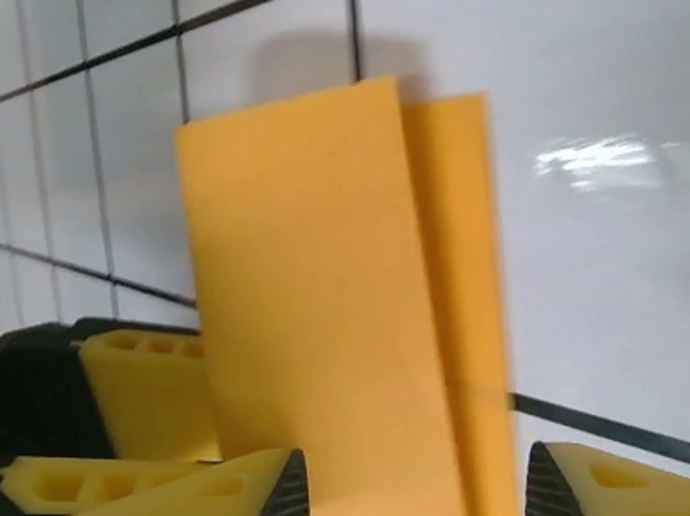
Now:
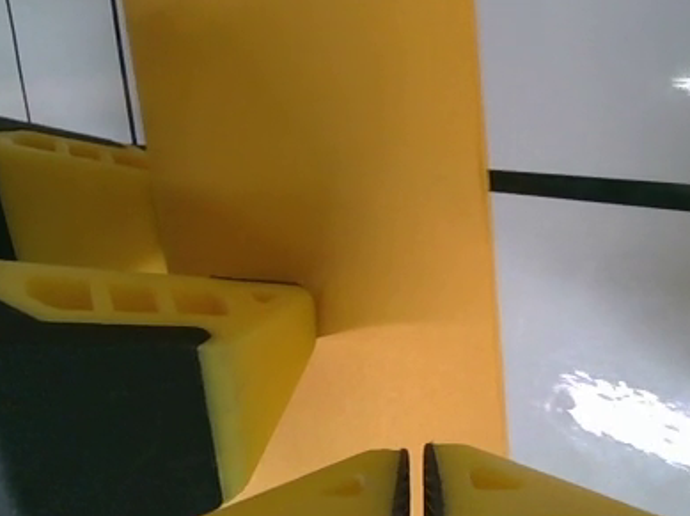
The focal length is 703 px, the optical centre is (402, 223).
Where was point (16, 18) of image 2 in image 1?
[103, 176]
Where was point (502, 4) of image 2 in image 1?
[521, 265]
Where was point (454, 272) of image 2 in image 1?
[484, 471]
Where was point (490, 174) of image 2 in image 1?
[514, 397]
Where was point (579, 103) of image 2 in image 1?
[584, 356]
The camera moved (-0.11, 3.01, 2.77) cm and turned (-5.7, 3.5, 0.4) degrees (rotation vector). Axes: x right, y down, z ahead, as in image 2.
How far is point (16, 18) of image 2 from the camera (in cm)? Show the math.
In image 1: (103, 176)
Lens distortion: small
Corrected for the turn = (103, 176) rotated by (5.7, -3.5, -0.4) degrees = (46, 105)
Shift in y = 105 - 18 = 87 px
Pixels from centre = 105 - 223 = -118 px
Depth = (focal length * move down - pixels from centre * move ahead) / shift = (703 * 3.01 - (-118) * 2.77) / 87 = (2116.03 - (-326.86)) / 87 = 2442.89 / 87 = 28.1 cm
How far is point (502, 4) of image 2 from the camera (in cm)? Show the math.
In image 1: (521, 265)
Lens distortion: small
Corrected for the turn = (521, 265) rotated by (5.7, -3.5, -0.4) degrees = (477, 194)
Shift in y = 194 - 4 = 190 px
Pixels from centre = 194 - 223 = -29 px
Depth = (focal length * move down - pixels from centre * move ahead) / shift = (703 * 3.01 - (-29) * 2.77) / 190 = (2116.03 - (-80.33)) / 190 = 2196.36 / 190 = 11.6 cm
